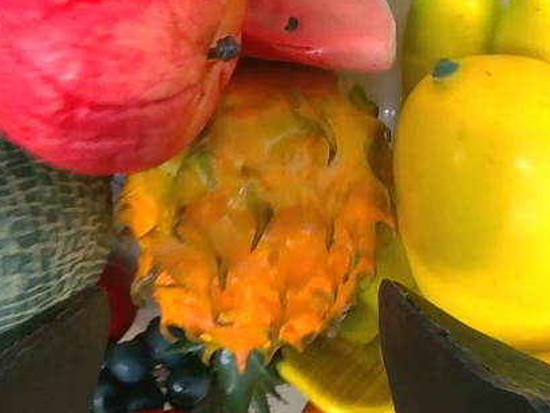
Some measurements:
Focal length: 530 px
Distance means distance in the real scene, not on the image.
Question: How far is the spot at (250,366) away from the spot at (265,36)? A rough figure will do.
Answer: approximately 0.12 m

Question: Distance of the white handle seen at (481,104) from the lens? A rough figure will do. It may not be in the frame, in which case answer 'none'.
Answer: none

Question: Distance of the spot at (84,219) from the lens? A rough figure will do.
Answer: approximately 0.17 m

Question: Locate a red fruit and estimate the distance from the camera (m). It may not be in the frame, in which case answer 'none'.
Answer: (71,20), 0.09 m

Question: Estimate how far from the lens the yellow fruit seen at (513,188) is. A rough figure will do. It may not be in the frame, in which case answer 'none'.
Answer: approximately 0.14 m

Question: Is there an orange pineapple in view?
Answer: yes

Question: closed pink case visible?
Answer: no

